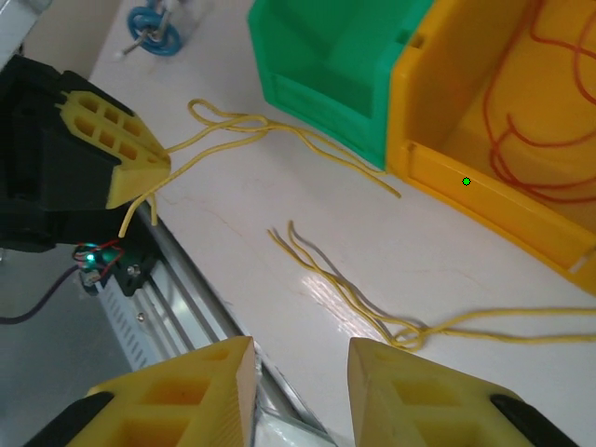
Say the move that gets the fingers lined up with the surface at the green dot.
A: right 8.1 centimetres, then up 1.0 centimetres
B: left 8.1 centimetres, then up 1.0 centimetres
A: right 8.1 centimetres, then up 1.0 centimetres

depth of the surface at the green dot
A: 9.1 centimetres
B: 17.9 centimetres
B: 17.9 centimetres

